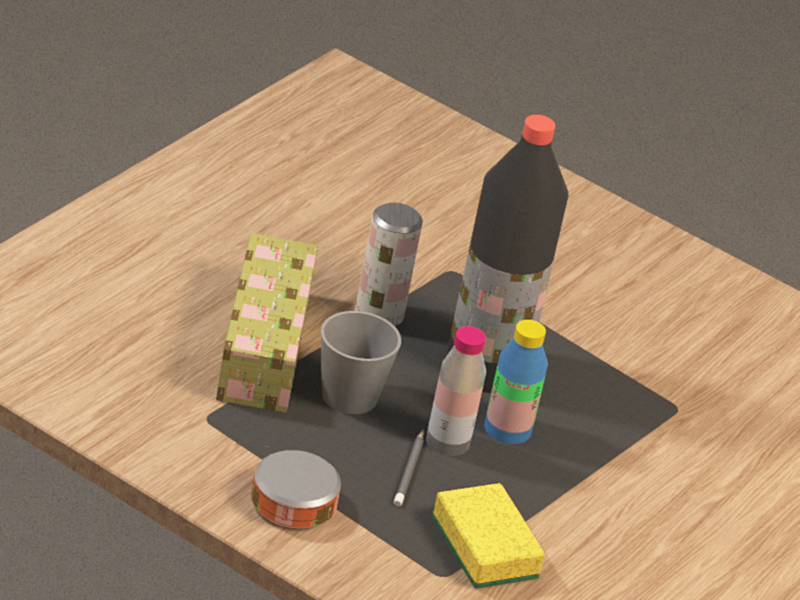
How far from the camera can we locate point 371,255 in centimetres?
314.7

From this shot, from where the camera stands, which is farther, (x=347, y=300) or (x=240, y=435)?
(x=347, y=300)

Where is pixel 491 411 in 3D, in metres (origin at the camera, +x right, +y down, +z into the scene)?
(0.094, 0.114, 3.066)

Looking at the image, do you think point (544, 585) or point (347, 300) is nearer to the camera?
point (544, 585)

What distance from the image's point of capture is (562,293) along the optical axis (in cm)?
330.3

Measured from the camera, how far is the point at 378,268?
314.7 cm

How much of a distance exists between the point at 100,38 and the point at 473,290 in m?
2.366

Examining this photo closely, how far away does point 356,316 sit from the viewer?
3.079 metres

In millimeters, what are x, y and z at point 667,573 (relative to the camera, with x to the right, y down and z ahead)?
(263, 269, 2949)

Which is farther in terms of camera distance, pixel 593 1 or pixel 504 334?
pixel 593 1

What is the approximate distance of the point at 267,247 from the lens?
316.7 centimetres

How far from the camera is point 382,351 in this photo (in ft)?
10.116

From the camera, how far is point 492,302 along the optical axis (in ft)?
10.069

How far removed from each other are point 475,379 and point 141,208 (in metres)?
0.513

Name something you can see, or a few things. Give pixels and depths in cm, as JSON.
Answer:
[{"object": "cup", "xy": [356, 359], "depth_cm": 301.4}, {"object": "bottle", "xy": [512, 243], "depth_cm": 302.3}]

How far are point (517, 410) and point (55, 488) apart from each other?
56.18 inches

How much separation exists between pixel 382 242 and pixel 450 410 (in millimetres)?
220

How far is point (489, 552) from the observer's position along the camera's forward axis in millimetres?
2879
